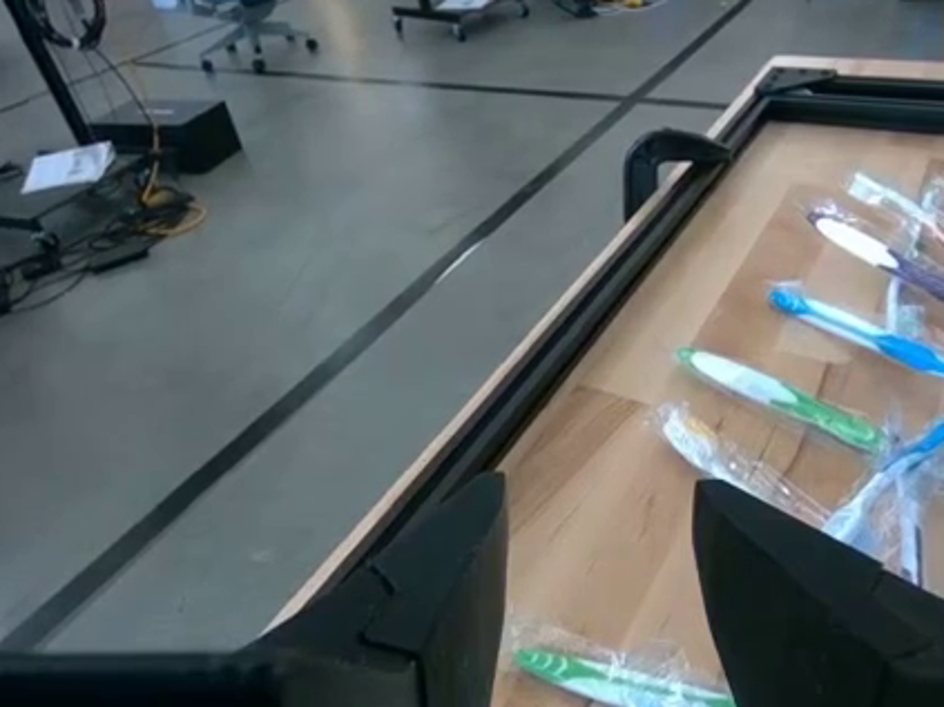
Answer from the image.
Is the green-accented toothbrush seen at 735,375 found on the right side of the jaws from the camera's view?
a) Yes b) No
a)
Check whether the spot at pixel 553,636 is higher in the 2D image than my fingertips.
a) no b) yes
a)
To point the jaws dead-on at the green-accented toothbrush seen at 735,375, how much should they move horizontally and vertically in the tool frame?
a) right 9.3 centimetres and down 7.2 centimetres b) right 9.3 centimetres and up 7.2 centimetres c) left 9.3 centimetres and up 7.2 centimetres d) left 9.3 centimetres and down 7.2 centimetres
a)
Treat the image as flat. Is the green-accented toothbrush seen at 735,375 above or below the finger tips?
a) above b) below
a)
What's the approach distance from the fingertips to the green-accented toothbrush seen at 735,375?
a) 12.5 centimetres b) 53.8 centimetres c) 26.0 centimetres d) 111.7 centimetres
c)
